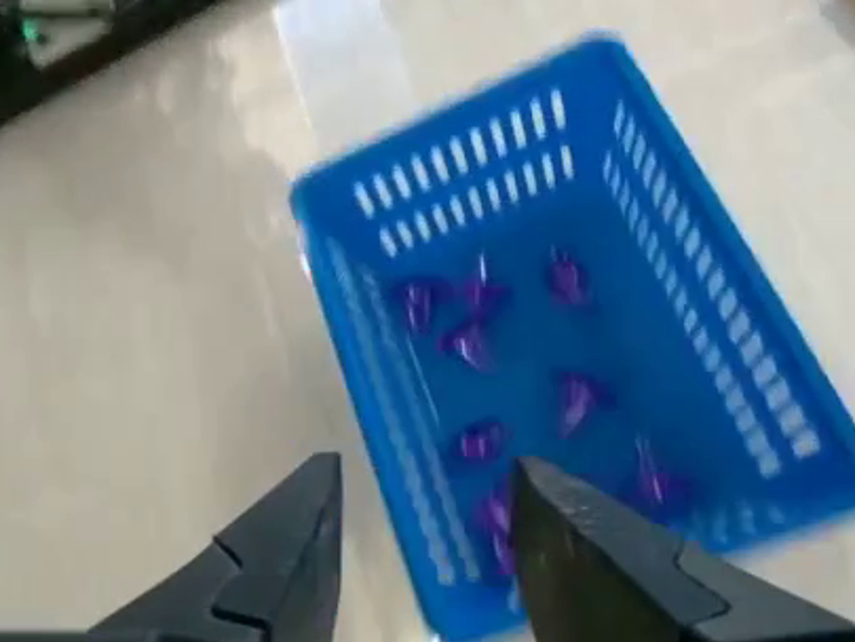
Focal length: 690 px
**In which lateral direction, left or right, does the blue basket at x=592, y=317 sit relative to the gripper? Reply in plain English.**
Compared with the jaws, the blue basket is off to the right.

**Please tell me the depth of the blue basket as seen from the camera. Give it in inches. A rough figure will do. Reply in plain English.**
The estimated depth of the blue basket from the camera is 9 in.

